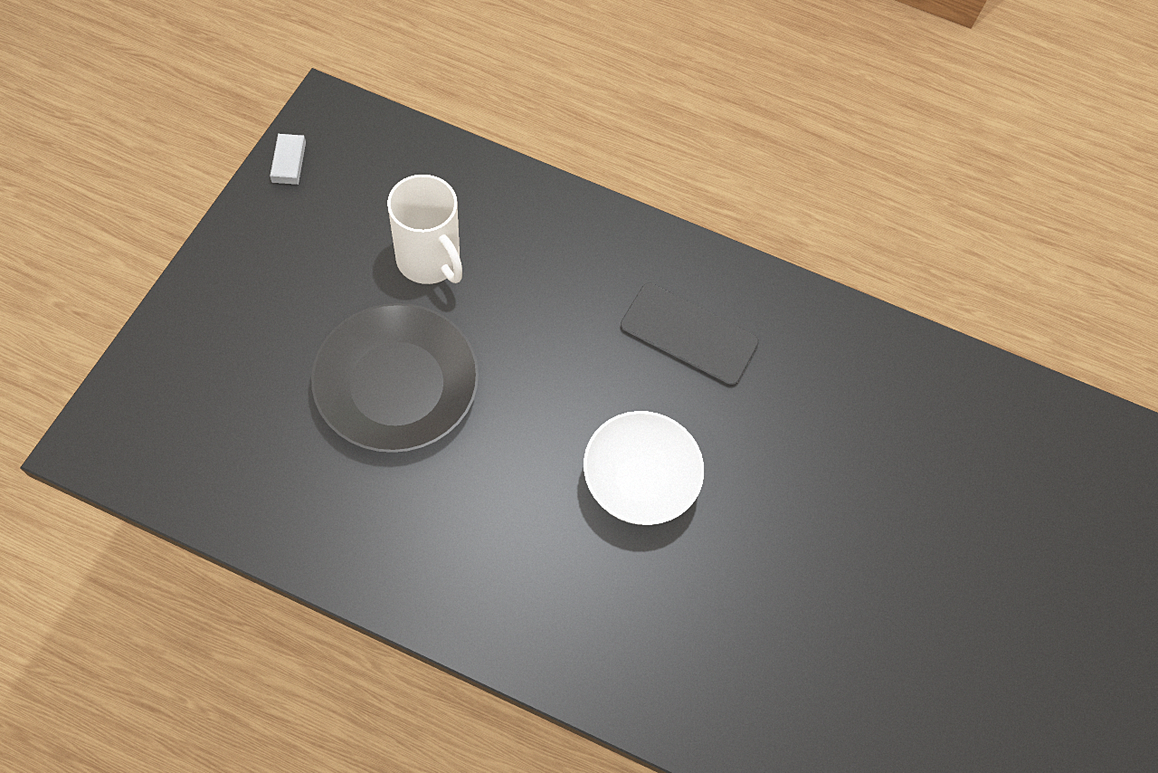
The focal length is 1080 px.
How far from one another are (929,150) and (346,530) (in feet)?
5.61

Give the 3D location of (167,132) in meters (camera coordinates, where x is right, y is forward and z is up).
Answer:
(-0.854, 2.244, 0.527)

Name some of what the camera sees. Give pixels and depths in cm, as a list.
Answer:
- phone [689, 334]: 130.0 cm
- block [288, 158]: 135.6 cm

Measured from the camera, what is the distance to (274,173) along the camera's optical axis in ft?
4.41

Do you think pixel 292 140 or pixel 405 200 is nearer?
pixel 405 200

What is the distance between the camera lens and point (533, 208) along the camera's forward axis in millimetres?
1371

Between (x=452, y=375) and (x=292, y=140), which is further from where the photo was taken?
(x=292, y=140)

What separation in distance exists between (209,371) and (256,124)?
1.18m

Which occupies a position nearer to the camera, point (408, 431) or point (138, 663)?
point (408, 431)

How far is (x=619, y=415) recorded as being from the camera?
120.8 centimetres

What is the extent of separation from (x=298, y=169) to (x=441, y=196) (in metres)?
0.22

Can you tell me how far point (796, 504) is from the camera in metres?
1.23

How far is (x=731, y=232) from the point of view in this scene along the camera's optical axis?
224.1 cm

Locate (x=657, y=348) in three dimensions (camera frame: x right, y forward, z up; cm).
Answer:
(9.4, 129.5, 4.5)

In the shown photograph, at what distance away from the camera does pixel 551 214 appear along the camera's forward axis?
1369mm

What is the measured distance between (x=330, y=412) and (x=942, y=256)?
150.0 cm

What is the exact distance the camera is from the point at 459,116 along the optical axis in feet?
7.60

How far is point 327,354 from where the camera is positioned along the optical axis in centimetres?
124.1
